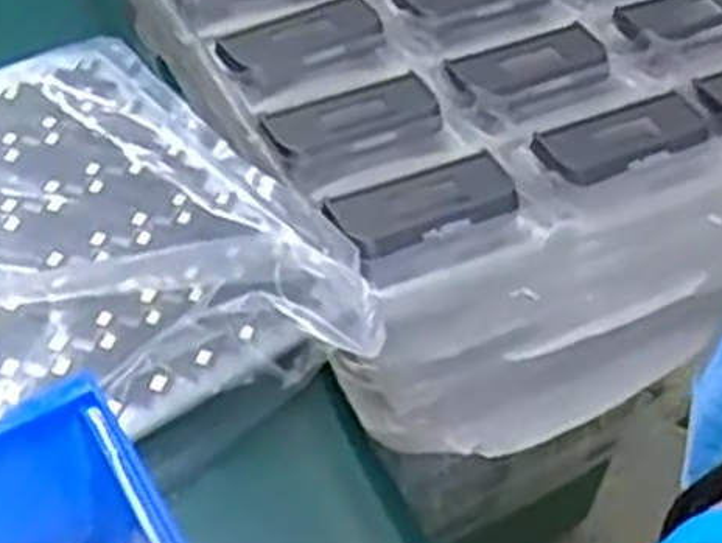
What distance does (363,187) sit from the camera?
0.45m

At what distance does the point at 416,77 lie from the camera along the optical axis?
501 millimetres

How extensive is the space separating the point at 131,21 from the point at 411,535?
299mm

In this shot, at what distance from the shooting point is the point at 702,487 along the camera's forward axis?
253 millimetres

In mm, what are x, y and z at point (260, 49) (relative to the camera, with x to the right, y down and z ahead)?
(-45, -100, 509)

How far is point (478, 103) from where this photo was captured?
1.574ft

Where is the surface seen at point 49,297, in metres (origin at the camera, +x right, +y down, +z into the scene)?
(-0.104, 0.008, 0.387)

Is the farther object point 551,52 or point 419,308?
point 551,52

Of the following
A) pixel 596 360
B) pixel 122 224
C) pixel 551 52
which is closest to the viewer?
pixel 122 224

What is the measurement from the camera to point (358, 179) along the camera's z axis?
45.5cm

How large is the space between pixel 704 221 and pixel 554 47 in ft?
0.37

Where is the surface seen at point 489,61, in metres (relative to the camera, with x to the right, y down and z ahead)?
(0.059, -0.096, 0.512)

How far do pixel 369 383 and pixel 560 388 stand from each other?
0.08m

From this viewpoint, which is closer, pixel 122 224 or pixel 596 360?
pixel 122 224

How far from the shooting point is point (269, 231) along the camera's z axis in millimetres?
410

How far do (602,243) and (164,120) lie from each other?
18.2 centimetres

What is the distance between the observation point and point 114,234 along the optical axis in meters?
0.41

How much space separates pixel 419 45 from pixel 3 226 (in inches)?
8.28

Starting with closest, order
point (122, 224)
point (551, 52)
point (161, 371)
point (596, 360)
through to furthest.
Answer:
point (161, 371)
point (122, 224)
point (596, 360)
point (551, 52)

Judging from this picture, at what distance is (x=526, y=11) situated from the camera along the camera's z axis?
1.768ft

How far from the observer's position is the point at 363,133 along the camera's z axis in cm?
47.4

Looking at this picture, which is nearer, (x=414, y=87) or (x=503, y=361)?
(x=503, y=361)

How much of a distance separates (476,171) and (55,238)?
166 millimetres
